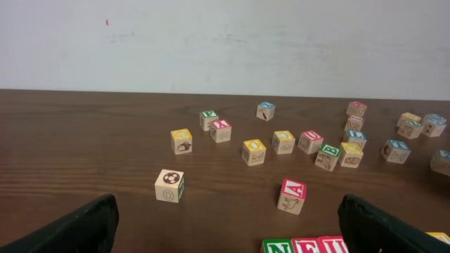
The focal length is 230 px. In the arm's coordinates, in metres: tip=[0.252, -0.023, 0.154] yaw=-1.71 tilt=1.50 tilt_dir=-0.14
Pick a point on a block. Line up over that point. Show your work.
Block: pixel (169, 183)
Going straight down, the gripper lands: below the picture
Gap right in the picture ≈ -0.060 m
Gap up in the picture ≈ 0.146 m
Picture right, in the arm's axes = (cos(yaw), sin(yaw)) = (cos(-1.71), sin(-1.71)) = (-0.139, -0.990)
Picture up, in the arm's axes = (-sin(yaw), cos(yaw)) = (0.990, -0.139)
Move = gap right × picture right + gap up × picture up = -0.060 × (-0.139, -0.990) + 0.146 × (0.990, -0.139) = (0.153, 0.039) m
Target = tip + move = (0.252, -0.023) + (0.153, 0.039) = (0.405, 0.016) m
Length of the move = √(0.153² + 0.039²) = 0.158 m
Already lined up (within 0.02 m)? 0.158 ≥ 0.02, so no
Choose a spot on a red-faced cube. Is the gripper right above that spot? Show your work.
Red-faced cube: pixel (311, 140)
Going straight down, the gripper lands: below the picture
Gap right in the picture ≈ 0.161 m
Gap up in the picture ≈ 0.268 m
Picture right, in the arm's axes = (cos(yaw), sin(yaw)) = (cos(-1.71), sin(-1.71)) = (-0.139, -0.990)
Picture up, in the arm's axes = (-sin(yaw), cos(yaw)) = (0.990, -0.139)
Move = gap right × picture right + gap up × picture up = 0.161 × (-0.139, -0.990) + 0.268 × (0.990, -0.139) = (0.243, -0.197) m
Target = tip + move = (0.252, -0.023) + (0.243, -0.197) = (0.495, -0.220) m
Length of the move = √(0.243² + (-0.197)²) = 0.313 m
Lined up (within 0.02 m)? 0.313 ≥ 0.02, so no
